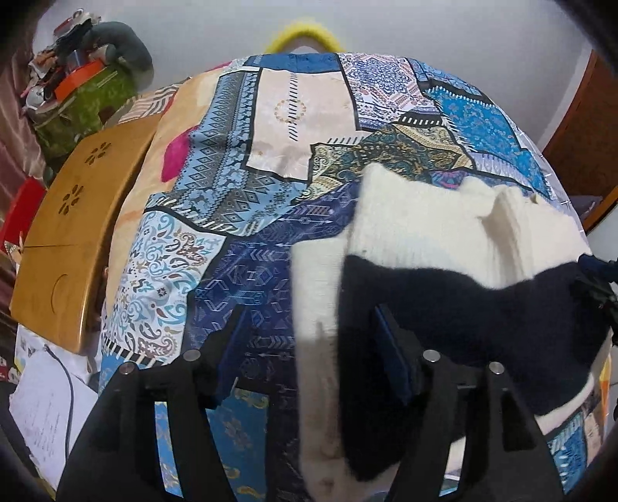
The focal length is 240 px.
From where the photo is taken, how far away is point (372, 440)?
79mm

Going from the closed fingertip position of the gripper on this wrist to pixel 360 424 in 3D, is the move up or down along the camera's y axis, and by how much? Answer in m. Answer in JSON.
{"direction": "down", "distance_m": 0.046}

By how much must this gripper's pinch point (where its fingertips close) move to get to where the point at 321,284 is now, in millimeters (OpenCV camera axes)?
(7, -16, 0)

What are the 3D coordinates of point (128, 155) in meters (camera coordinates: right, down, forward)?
(-0.353, -0.183, 0.334)

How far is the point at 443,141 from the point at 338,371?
0.336 metres

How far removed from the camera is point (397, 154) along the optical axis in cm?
27.5

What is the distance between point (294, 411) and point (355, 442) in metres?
0.044

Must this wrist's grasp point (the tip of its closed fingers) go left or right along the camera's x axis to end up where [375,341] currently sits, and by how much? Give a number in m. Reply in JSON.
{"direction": "right", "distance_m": 0.031}

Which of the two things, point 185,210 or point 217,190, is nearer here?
point 185,210

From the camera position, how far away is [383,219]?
0.445ft

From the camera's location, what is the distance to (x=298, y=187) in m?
0.301

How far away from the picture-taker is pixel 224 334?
8.8 centimetres

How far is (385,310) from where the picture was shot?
0.338ft

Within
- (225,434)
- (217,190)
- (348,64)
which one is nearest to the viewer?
(225,434)

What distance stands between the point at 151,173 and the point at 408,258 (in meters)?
0.351

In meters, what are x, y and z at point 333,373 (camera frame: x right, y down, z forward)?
(0.012, 0.060, 0.103)

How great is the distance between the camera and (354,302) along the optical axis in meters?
0.118

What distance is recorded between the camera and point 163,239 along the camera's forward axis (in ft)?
0.629

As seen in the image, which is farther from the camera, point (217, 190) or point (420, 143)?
point (420, 143)

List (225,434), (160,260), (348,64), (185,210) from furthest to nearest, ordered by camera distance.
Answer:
(348,64), (185,210), (160,260), (225,434)

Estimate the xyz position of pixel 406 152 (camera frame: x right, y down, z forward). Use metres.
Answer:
(0.130, -0.130, 0.282)

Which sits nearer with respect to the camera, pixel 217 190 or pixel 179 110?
pixel 217 190

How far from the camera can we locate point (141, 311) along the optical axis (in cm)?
14.9

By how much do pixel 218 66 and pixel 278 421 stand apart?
2.056 ft

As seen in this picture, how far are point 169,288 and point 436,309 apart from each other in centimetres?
18.9

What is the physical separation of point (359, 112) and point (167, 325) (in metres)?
0.391

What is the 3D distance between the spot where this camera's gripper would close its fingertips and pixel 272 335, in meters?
0.039
